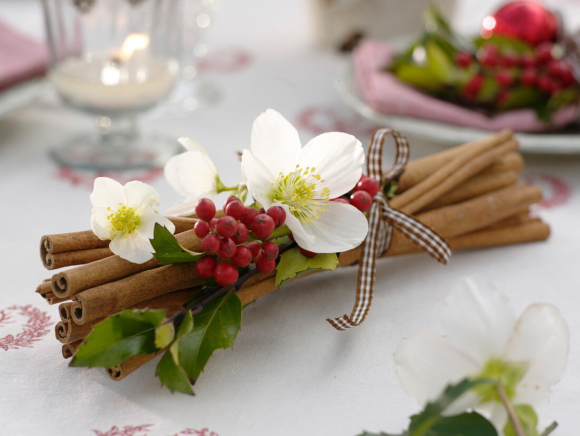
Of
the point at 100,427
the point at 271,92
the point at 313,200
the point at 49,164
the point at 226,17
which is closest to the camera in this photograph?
the point at 100,427

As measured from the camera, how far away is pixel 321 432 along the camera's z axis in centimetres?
37

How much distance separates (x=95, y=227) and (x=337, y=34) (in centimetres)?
79

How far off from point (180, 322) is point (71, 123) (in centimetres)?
55

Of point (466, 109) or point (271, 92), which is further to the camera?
point (271, 92)

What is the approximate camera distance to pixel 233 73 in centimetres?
102

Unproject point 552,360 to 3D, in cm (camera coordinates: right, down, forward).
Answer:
(13, 7, 32)

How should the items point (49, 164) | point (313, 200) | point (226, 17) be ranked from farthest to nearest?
1. point (226, 17)
2. point (49, 164)
3. point (313, 200)

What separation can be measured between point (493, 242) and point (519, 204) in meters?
0.04

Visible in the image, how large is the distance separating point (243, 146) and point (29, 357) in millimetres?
412

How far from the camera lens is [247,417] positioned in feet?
1.24

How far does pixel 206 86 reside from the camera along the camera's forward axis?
965mm

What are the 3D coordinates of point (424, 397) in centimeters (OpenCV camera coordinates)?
(7, 9, 33)

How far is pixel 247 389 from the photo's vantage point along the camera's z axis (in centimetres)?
40

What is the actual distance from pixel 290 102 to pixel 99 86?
29cm

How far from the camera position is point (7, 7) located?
1266 millimetres

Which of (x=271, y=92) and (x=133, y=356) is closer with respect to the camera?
(x=133, y=356)

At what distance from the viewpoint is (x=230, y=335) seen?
1.28 feet

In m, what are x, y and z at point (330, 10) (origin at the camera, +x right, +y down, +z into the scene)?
(0.07, -0.34, 1.08)

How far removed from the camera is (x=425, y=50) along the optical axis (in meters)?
0.84

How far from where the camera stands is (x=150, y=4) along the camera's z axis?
0.73m

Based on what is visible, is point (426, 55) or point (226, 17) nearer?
point (426, 55)

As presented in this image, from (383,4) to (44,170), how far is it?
63 centimetres
